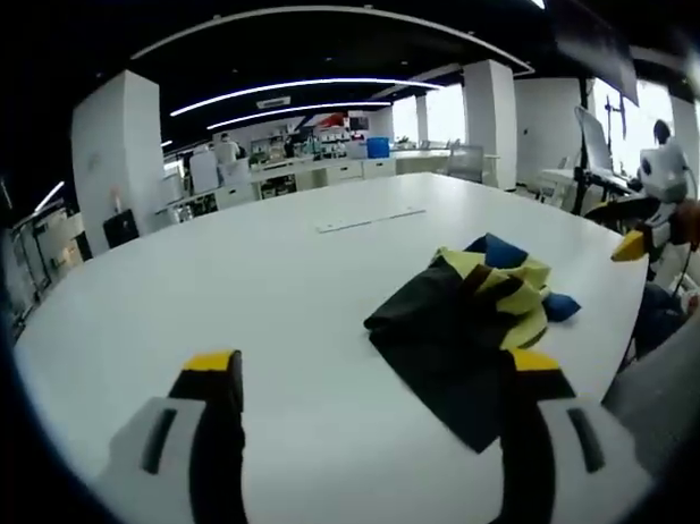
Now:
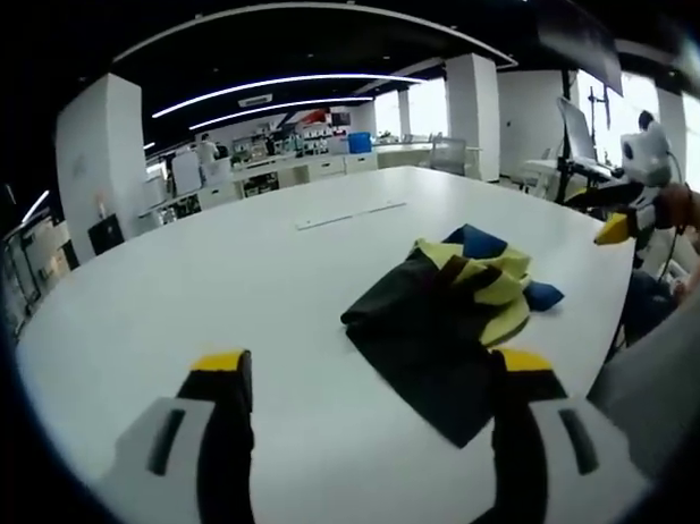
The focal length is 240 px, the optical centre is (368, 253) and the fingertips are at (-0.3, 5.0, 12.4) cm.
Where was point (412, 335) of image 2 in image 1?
[434, 342]
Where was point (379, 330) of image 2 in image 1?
[402, 336]
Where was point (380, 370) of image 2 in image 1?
[402, 375]
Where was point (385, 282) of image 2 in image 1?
[408, 289]
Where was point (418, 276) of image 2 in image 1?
[440, 284]
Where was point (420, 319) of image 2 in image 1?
[443, 326]
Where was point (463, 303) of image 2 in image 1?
[485, 312]
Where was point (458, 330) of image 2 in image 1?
[479, 339]
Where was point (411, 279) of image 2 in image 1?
[434, 287]
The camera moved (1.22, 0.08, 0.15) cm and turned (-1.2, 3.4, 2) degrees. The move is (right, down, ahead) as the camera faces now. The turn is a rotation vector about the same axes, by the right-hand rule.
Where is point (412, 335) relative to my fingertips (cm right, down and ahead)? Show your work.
Same point in image 1: (434, 342)
Lens distortion: small
With the camera's turn undone = (434, 342) rotated by (1.2, -3.4, -2) degrees = (421, 333)
Disparity in x = 421 - 412 = 9 px, too small to triangulate
Depth by eye ≈ 23.0 cm
Right of the camera ≈ 4.4 cm
Down from the camera ≈ 8.2 cm
From the fingertips = (right, down, depth) - fingertips = (4.4, 8.2, 23.0) - (-0.3, 5.0, 12.4) = (4.7, 3.2, 10.6) cm
Would the fingertips close on that exact spot? no
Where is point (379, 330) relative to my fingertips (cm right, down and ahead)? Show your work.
Same point in image 1: (402, 336)
Lens distortion: too large to triangulate
Depth by eye ≈ 23.9 cm
Right of the camera ≈ 1.1 cm
Down from the camera ≈ 7.9 cm
From the fingertips = (right, down, depth) - fingertips = (1.1, 7.9, 23.9) - (-0.3, 5.0, 12.4) = (1.4, 2.9, 11.5) cm
Would the fingertips close on that exact spot? no
